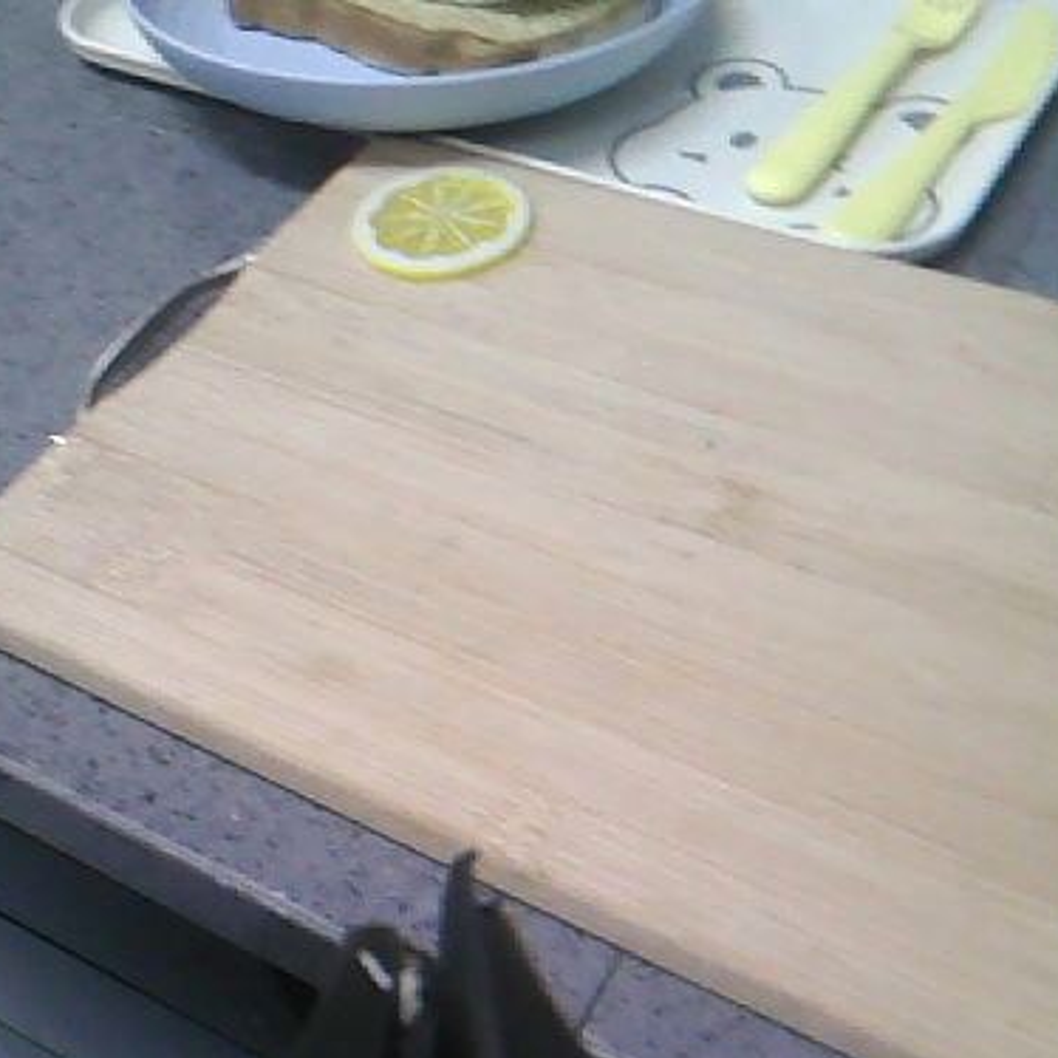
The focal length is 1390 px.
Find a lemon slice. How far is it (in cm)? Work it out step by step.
Position in the image: (456, 219)
Endpoints: (352, 223), (530, 223)
Span in the image = 530 - 352 = 178 px
Actual span ≈ 5.8 cm
Distance from the camera = focal length * actual span / span in the image = 1390 * 5.8 / 178 = 45.3 cm
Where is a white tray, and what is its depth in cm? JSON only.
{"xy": [683, 128], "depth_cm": 50.4}
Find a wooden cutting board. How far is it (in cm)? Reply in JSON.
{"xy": [833, 620], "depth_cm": 34.4}
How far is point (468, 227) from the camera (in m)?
0.45
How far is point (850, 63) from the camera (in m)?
0.52
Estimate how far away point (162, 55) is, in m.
0.52
